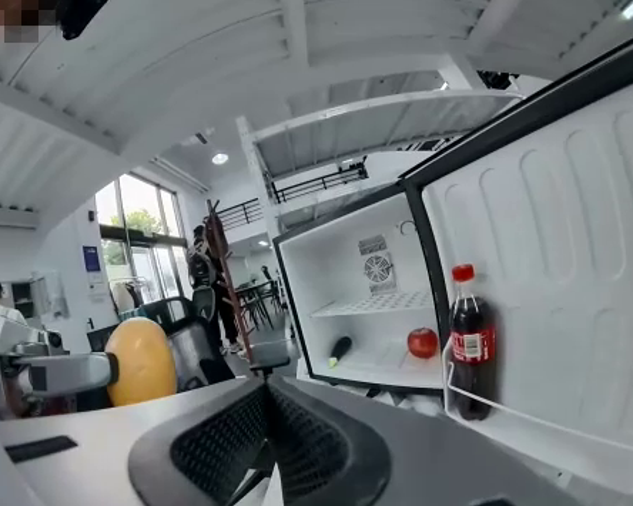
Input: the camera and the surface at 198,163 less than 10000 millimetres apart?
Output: Yes
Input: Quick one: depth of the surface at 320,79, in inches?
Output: 64.2 inches
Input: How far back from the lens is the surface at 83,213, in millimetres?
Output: 2287 millimetres
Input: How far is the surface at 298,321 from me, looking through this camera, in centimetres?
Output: 61.2 centimetres
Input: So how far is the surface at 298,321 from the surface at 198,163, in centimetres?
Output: 623.4 centimetres
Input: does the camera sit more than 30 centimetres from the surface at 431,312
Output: Yes
